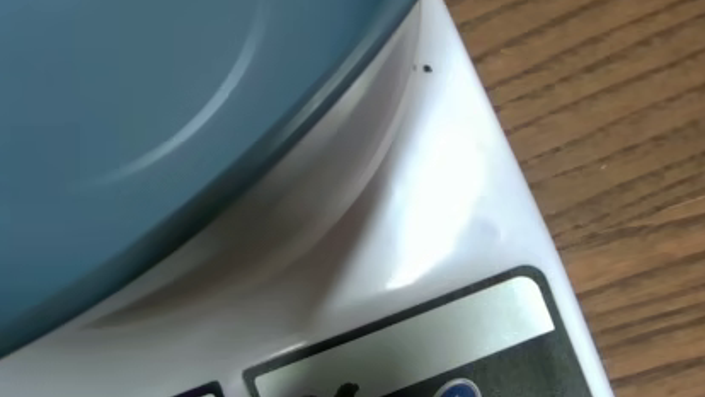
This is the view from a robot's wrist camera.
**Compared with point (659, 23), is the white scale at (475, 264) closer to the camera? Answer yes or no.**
Yes

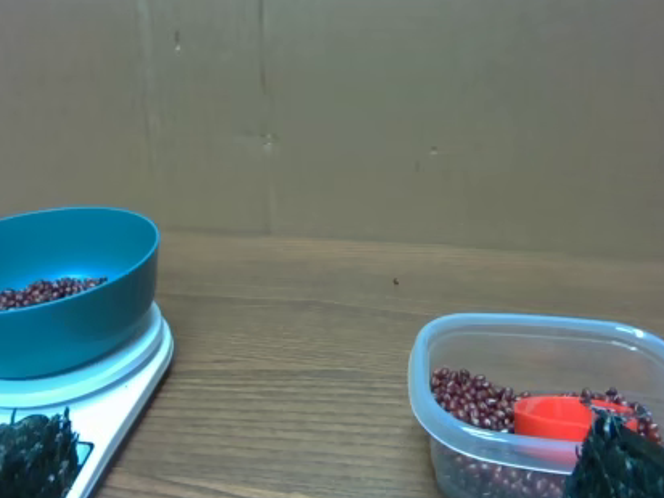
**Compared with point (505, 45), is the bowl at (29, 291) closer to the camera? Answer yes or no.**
Yes

